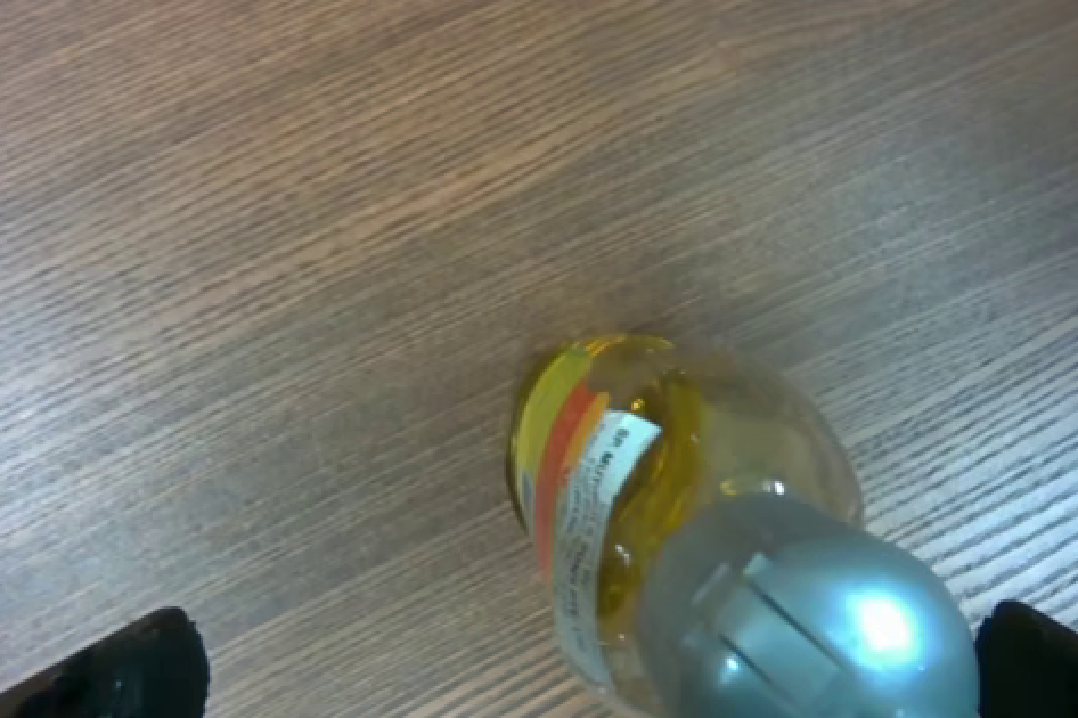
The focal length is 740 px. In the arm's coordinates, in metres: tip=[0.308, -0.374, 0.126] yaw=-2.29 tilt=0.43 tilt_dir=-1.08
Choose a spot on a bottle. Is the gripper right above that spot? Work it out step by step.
Bottle: at (760, 627)
Spot straight below the gripper: (581, 638)
Error right in the image ≈ 0.012 m
Error up in the image ≈ 0.014 m
Image right, in the arm's axes = (cos(yaw), sin(yaw)) = (cos(-2.29), sin(-2.29)) = (-0.659, -0.752)
Image up, in the arm's axes = (-sin(yaw), cos(yaw)) = (0.752, -0.659)
Move = error right × image right + error up × image up = 0.012 × (-0.659, -0.752) + 0.014 × (0.752, -0.659) = (0.003, -0.018) m
Target = tip + move = (0.308, -0.374) + (0.003, -0.018) = (0.311, -0.392) m
Distance to move = √(0.003² + (-0.018)²) = 0.018 m
Lined up (within 0.02 m)? 0.018 < 0.02, so yes
